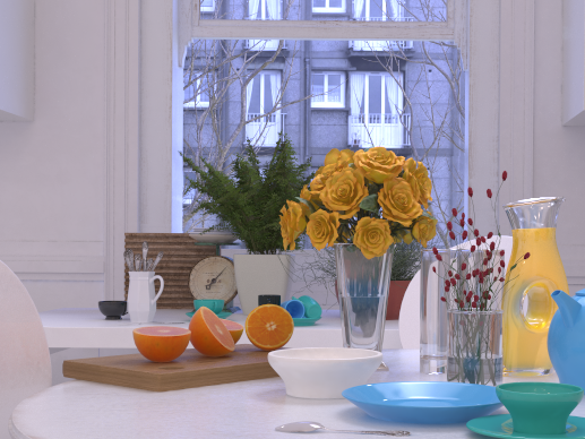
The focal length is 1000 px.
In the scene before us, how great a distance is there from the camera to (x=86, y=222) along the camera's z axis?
351 cm

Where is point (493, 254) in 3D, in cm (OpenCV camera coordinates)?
(30, 5, 150)

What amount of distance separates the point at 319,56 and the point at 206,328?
5.51m

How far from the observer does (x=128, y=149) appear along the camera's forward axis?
11.5ft

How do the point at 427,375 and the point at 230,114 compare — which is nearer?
the point at 427,375

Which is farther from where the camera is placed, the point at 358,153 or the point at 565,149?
the point at 565,149

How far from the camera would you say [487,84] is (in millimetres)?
3424

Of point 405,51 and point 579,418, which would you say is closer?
point 579,418

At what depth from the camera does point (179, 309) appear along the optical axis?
3143 millimetres

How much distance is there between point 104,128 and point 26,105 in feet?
0.85

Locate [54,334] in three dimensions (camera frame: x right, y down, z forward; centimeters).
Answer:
(-57, 28, 247)

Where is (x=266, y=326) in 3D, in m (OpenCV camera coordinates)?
(-0.04, 0.17, 1.58)

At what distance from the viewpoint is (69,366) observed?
4.74 feet

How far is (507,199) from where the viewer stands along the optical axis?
3.37 metres

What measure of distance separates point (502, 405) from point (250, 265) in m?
1.82

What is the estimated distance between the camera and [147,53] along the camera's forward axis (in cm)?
354

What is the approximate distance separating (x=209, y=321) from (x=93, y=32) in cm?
226

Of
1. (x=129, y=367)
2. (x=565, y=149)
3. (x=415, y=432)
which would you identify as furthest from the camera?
(x=565, y=149)

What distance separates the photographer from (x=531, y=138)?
11.0 feet

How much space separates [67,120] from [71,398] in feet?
7.85

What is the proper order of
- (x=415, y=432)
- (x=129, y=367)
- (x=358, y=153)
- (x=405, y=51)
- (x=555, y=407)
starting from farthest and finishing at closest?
(x=405, y=51) > (x=358, y=153) > (x=129, y=367) > (x=415, y=432) > (x=555, y=407)

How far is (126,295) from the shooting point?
3.17 m

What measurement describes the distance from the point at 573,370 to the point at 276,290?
1.65m
